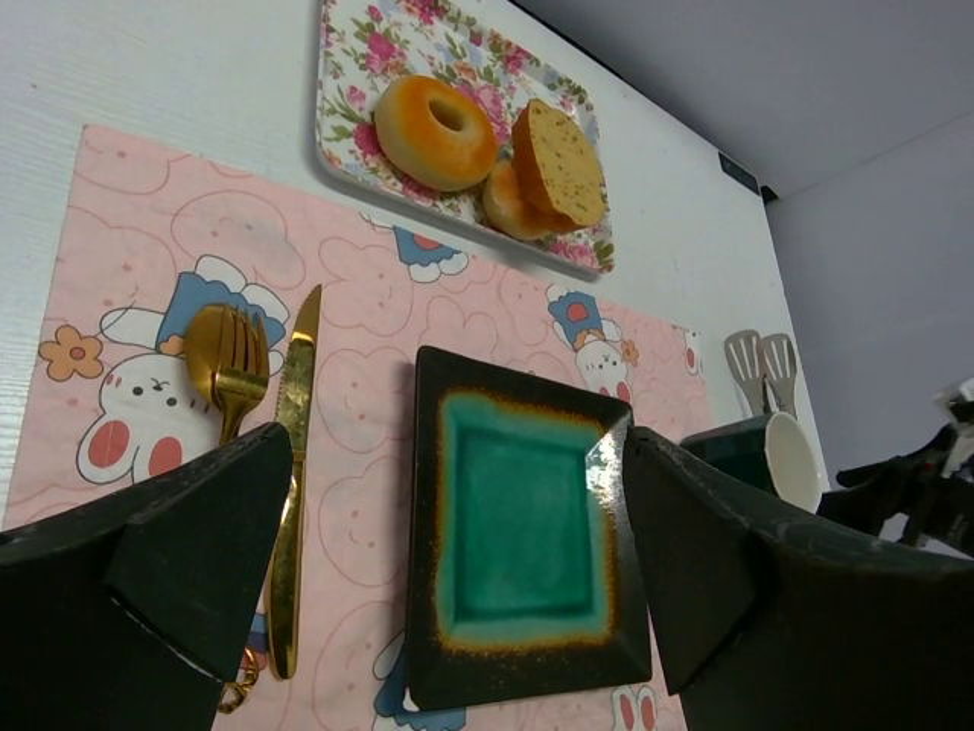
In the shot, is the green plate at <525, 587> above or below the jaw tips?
In the shot, the green plate at <525, 587> is below the jaw tips.
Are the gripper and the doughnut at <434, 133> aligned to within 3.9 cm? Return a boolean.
false
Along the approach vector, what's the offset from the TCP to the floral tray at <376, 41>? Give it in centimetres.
Depth-wise, along the approach, the floral tray lies in front of the fingers by 40.3 cm.
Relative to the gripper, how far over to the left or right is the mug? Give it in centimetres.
The TCP must translate sideways to align with the mug, by 21.9 cm to the right.
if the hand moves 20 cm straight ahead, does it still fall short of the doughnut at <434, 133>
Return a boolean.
true
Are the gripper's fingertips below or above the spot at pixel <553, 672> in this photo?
The gripper's fingertips appear above the spot at pixel <553, 672> in the photo.
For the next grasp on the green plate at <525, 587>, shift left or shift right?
The green plate lies to the gripper's right.
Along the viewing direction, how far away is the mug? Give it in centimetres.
From the viewpoint of this photo, the mug is 44.4 cm away.
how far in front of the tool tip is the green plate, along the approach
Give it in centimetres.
The axial distance from the jaws to the green plate is 5.8 cm.
